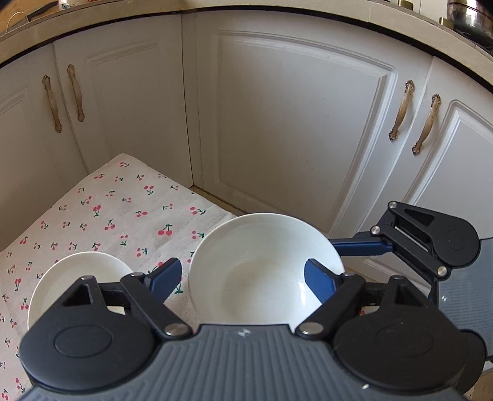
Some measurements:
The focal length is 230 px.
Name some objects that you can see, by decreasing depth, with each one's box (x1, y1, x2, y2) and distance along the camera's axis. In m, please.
1. white kitchen cabinet: [183, 10, 432, 236]; 0.522 m
2. white kitchen cabinet: [54, 15, 192, 186]; 0.460 m
3. cherry print tablecloth: [0, 154, 234, 401]; 0.250 m

